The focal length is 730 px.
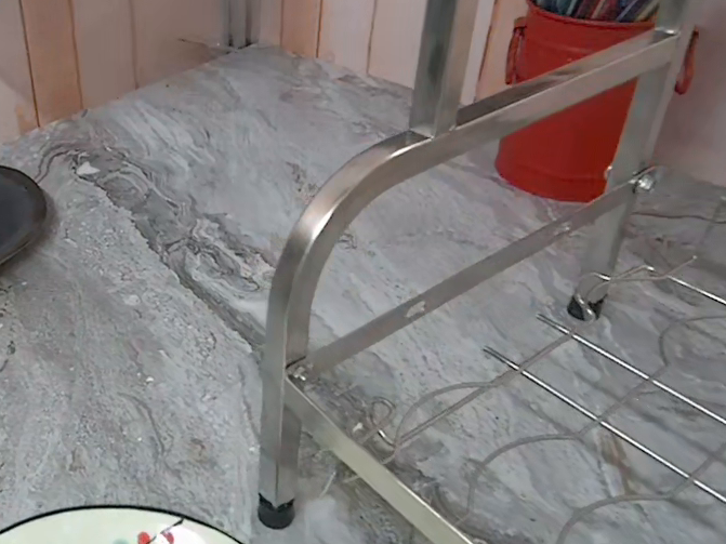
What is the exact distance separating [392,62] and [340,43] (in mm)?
66

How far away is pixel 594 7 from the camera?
0.507 meters

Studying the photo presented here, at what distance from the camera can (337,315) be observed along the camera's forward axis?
0.453 meters

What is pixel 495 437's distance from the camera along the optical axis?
391 mm

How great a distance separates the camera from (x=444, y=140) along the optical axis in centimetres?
29.7

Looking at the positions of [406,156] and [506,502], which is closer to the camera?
[406,156]

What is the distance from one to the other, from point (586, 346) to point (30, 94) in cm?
54.3

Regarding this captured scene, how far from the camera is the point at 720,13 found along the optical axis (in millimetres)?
603

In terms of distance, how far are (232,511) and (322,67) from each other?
1.718ft

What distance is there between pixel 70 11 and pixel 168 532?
0.567m

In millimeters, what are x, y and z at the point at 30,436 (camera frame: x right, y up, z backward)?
(-169, -80, -341)

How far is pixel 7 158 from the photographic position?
22.49 inches

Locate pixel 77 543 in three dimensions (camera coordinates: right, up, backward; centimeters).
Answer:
(-11.8, -10.7, -28.3)

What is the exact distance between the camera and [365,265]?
19.57 inches

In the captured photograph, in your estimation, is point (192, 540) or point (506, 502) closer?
point (192, 540)

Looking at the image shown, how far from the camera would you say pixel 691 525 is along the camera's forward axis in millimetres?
367

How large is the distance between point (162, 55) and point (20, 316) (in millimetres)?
461

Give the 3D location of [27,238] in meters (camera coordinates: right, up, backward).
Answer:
(-0.228, 0.022, -0.458)

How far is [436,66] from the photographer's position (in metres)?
0.279

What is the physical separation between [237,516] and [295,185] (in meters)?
0.296
